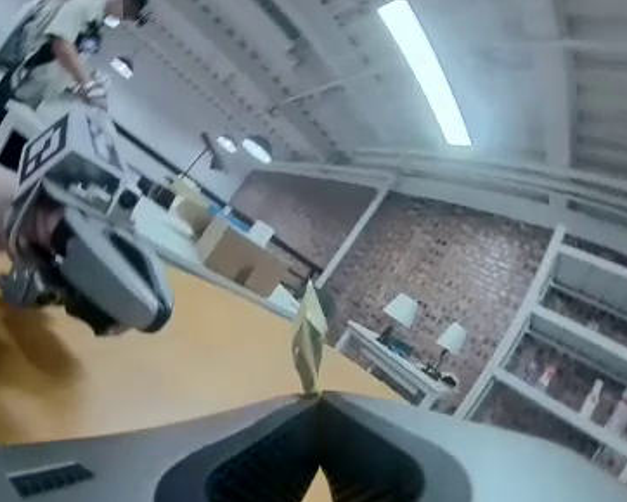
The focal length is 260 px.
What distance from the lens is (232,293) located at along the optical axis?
722mm

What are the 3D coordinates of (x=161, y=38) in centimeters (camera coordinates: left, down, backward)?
(265.4, -368.2, -346.5)

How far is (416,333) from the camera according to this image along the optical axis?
211.7 centimetres

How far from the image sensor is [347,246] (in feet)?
10.277

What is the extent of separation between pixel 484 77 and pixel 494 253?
1464mm

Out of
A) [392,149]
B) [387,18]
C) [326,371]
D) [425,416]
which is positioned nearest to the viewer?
[425,416]

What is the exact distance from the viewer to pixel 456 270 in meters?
2.147

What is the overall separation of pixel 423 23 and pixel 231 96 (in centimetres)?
394.7

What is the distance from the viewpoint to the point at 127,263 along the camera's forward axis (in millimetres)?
152

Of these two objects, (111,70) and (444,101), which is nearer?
(444,101)

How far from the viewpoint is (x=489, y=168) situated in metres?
2.005

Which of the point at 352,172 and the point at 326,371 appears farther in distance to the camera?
the point at 352,172

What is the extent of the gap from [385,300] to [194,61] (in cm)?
499.8

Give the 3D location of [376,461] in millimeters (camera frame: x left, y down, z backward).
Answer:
(-22, 75, -76)

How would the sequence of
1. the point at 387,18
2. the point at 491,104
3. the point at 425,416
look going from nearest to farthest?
the point at 425,416 < the point at 387,18 < the point at 491,104

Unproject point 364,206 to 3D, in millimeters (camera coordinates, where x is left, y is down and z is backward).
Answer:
(-665, -581, -3340)

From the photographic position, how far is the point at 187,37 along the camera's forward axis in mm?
3359

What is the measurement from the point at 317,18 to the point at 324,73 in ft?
2.833

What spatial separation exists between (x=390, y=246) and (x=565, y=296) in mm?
1704

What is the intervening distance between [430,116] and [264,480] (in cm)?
297.0

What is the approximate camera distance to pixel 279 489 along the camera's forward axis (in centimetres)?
7.8

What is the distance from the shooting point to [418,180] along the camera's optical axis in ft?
9.594

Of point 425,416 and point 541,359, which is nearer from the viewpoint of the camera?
point 425,416
